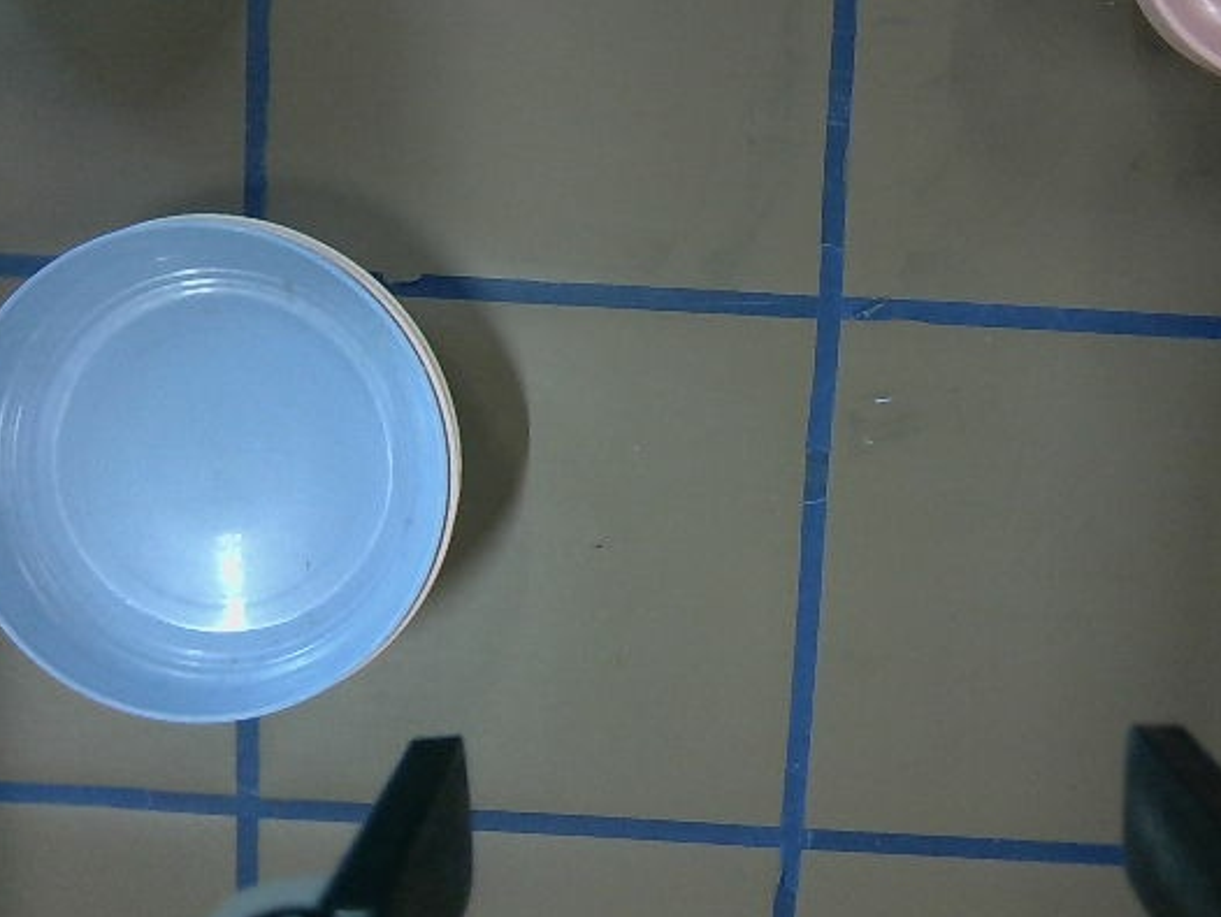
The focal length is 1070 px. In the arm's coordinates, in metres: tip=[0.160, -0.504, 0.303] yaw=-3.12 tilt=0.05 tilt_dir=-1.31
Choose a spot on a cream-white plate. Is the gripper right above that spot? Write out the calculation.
Cream-white plate: at (453, 484)
Spot straight below the gripper: (749, 466)
Offset right in the picture ≈ -0.121 m
Offset up in the picture ≈ -0.001 m
Picture right, in the arm's axes = (cos(yaw), sin(yaw)) = (cos(-3.12), sin(-3.12)) = (-1.000, -0.022)
Picture up, in the arm's axes = (-sin(yaw), cos(yaw)) = (0.022, -1.000)
Move = offset right × picture right + offset up × picture up = -0.121 × (-1.000, -0.022) + (-0.001) × (0.022, -1.000) = (0.121, 0.004) m
Target = tip + move = (0.160, -0.504) + (0.121, 0.004) = (0.281, -0.500) m
Distance to move = √(0.121² + 0.004²) = 0.121 m
Lined up (within 0.02 m)? 0.121 ≥ 0.02, so no
